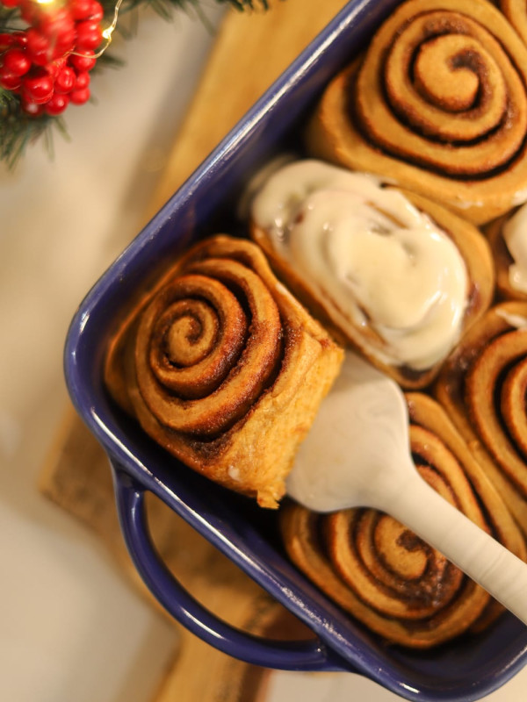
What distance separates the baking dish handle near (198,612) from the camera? The camera is 0.338 m from the baking dish handle near (198,612).
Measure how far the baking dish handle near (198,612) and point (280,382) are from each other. I'd say 0.081 m.
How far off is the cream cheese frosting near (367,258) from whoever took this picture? Maybe 0.342 m.
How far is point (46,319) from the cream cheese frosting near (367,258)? It comes to 0.128 m.
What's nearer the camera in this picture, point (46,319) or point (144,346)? Should be point (144,346).
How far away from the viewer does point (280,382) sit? The camera is 0.324 m from point (280,382).
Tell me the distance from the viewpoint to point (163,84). Approximately 0.404 m.
